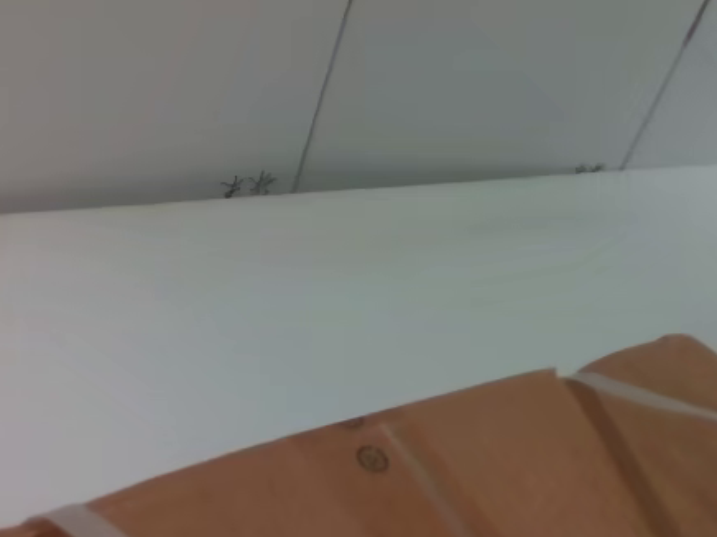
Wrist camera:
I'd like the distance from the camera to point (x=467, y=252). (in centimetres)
It's about 73.6 cm away.
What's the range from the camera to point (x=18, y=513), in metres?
Roughly 0.420 m from the viewpoint.
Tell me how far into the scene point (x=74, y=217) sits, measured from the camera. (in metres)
Point (x=74, y=217) sits about 0.634 m away.
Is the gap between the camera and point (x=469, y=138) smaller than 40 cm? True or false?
false
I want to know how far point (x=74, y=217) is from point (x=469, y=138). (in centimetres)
Approximately 34.3 cm.
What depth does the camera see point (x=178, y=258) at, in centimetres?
Roughly 62.4 cm from the viewpoint.
